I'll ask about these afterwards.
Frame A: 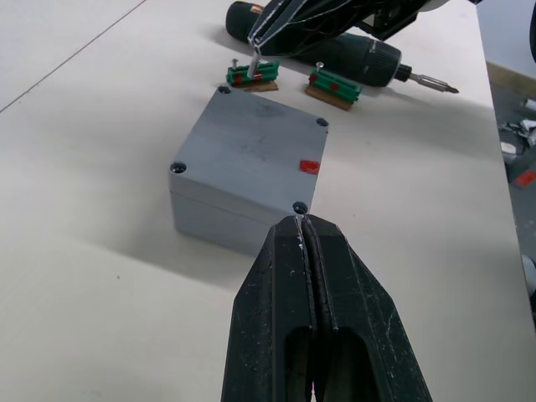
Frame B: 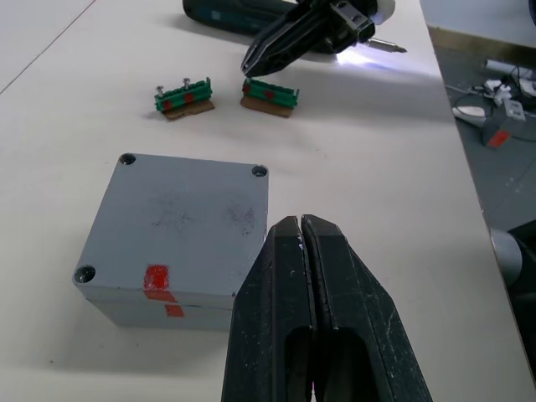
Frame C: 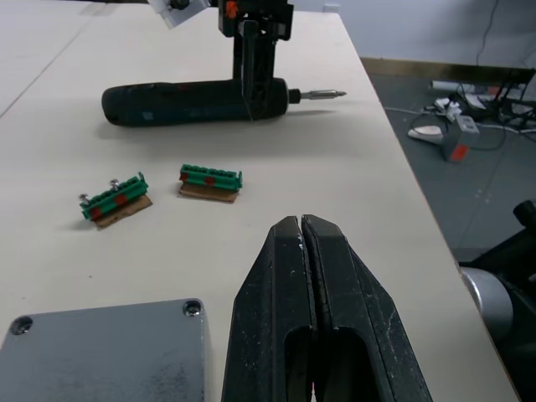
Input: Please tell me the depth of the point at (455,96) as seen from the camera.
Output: 61 inches
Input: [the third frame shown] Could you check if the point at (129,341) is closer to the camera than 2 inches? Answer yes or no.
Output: no
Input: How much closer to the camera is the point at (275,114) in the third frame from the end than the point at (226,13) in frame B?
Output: 5 inches
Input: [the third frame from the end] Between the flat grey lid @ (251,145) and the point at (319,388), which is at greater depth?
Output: the flat grey lid @ (251,145)
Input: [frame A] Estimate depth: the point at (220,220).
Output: 7 inches
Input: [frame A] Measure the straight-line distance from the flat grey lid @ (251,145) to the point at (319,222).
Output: 4 inches
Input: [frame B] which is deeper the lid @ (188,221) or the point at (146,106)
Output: the point at (146,106)
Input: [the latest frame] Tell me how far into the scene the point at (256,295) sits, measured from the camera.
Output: 3 inches
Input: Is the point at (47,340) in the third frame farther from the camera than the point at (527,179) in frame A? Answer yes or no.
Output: no
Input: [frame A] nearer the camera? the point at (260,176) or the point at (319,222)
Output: the point at (319,222)
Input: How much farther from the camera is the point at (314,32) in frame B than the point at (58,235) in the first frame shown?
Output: 3 inches
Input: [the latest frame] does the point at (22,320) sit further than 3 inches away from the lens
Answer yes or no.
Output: yes
